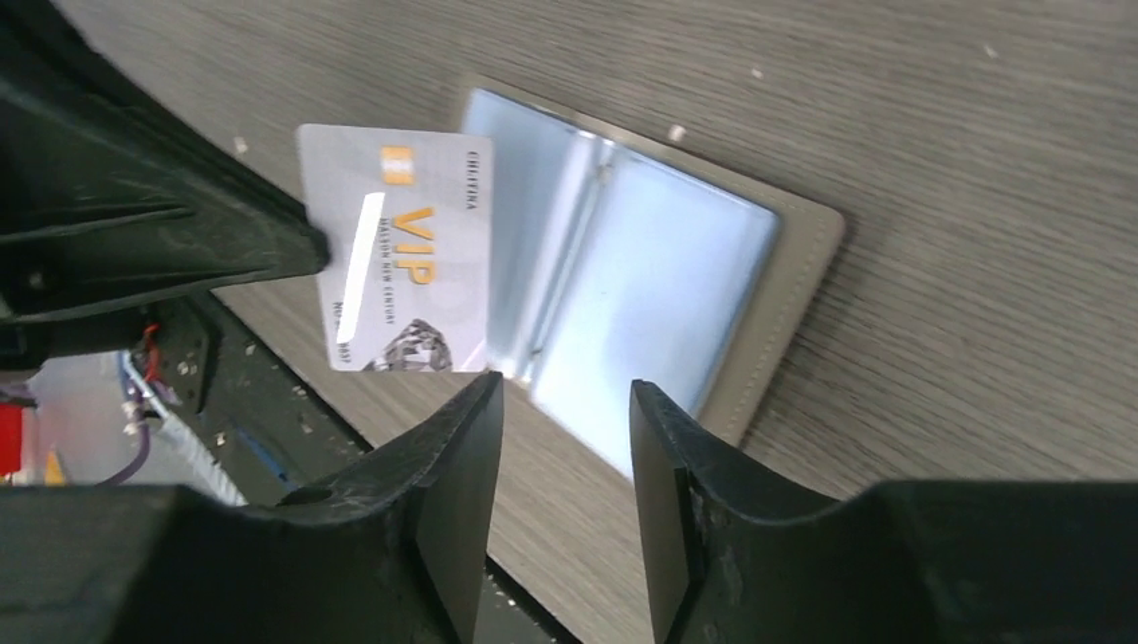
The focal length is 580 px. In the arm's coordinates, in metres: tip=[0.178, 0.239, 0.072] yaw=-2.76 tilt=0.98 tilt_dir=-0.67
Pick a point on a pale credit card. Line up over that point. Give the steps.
Pale credit card: at (396, 181)
Going straight down, the gripper lands at: (644, 369)
Error right in the image ≈ -0.050 m
Error up in the image ≈ 0.057 m
Image right, in the arm's axes = (cos(yaw), sin(yaw)) = (cos(-2.76), sin(-2.76)) = (-0.928, -0.372)
Image up, in the arm's axes = (-sin(yaw), cos(yaw)) = (0.372, -0.928)
Move = error right × image right + error up × image up = -0.050 × (-0.928, -0.372) + 0.057 × (0.372, -0.928) = (0.068, -0.034) m
Target = tip + move = (0.178, 0.239) + (0.068, -0.034) = (0.246, 0.205) m
Length of the move = √(0.068² + (-0.034)²) = 0.076 m
Already lined up (within 0.02 m)? 0.076 ≥ 0.02, so no
